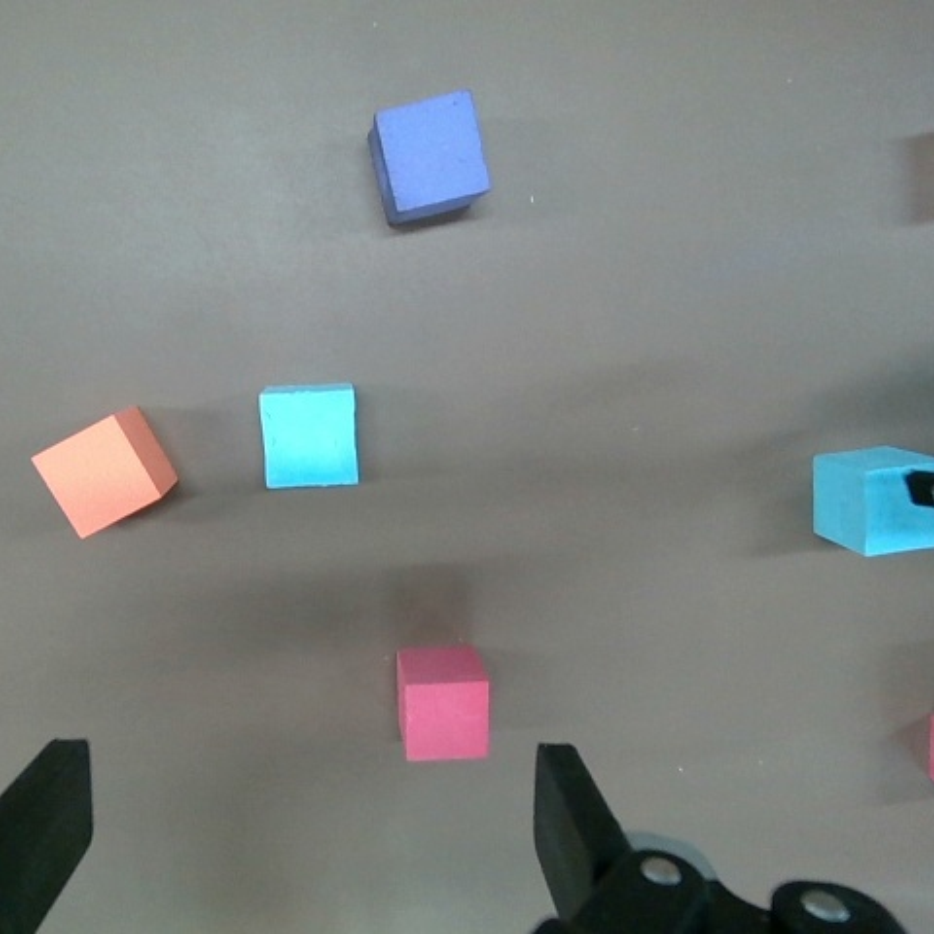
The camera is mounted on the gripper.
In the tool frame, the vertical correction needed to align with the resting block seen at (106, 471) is 4 centimetres up.
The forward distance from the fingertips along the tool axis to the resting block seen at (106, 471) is 31 centimetres.
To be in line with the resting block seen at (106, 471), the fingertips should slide 15 centimetres to the left.
